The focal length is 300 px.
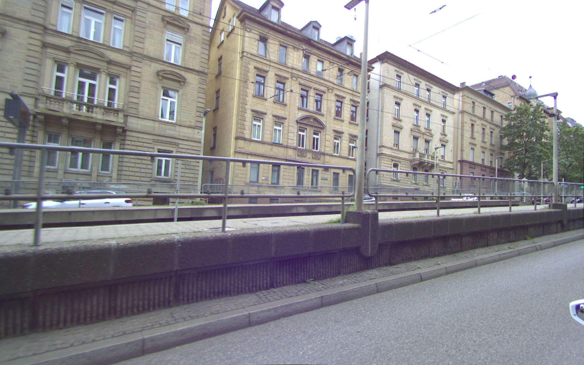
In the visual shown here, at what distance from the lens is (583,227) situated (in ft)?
35.6

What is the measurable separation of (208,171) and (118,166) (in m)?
10.2

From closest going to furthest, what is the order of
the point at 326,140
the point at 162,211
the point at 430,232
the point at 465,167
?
the point at 430,232
the point at 162,211
the point at 326,140
the point at 465,167

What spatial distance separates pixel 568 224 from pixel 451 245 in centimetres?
802

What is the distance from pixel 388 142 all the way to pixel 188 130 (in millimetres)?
22217

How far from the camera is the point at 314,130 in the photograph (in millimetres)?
28432

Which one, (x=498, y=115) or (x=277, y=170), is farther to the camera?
(x=498, y=115)

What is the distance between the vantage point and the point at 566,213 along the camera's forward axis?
419 inches

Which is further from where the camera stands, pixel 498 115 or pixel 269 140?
pixel 498 115

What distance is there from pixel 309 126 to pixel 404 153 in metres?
14.4

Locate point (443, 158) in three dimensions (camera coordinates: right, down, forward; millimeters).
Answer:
(20212, -3363, 40401)

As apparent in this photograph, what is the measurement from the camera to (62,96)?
670 inches

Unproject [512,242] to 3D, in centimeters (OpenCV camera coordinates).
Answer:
(557, 141, 763)

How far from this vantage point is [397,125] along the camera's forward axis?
115ft

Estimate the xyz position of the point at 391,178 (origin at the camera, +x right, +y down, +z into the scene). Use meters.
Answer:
(11.07, -0.70, 34.15)

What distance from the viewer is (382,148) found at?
3350 cm

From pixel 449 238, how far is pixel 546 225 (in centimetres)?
587

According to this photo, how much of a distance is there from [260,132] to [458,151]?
3231 cm

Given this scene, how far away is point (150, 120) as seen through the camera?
800 inches

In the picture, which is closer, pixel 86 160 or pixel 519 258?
pixel 519 258

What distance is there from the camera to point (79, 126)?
59.7 ft

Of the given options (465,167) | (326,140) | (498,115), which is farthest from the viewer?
(498,115)

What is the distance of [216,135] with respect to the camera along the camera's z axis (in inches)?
1093
